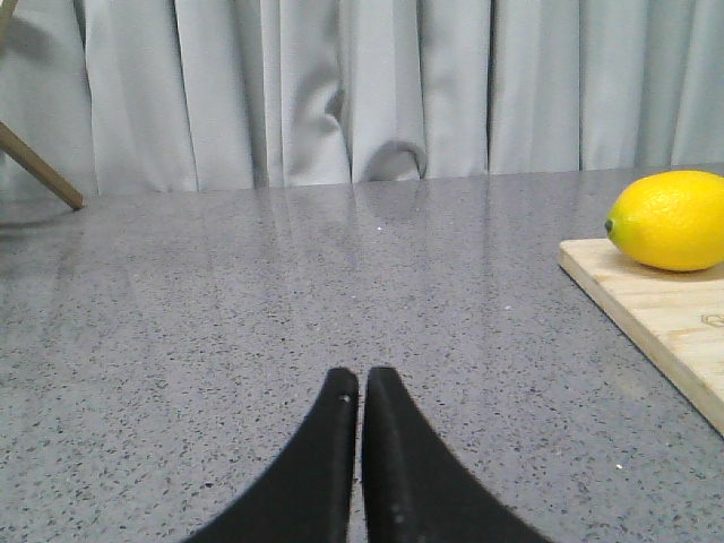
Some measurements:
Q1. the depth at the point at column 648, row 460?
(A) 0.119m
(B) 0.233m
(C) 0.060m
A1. (B)

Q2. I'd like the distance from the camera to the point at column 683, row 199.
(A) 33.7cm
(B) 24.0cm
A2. (A)

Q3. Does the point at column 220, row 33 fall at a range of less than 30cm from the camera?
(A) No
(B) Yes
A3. (A)

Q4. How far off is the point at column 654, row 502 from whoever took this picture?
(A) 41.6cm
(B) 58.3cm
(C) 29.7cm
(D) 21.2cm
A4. (D)

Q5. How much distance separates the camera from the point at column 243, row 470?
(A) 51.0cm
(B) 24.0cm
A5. (B)

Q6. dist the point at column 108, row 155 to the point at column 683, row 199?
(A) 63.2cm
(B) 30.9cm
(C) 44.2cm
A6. (A)

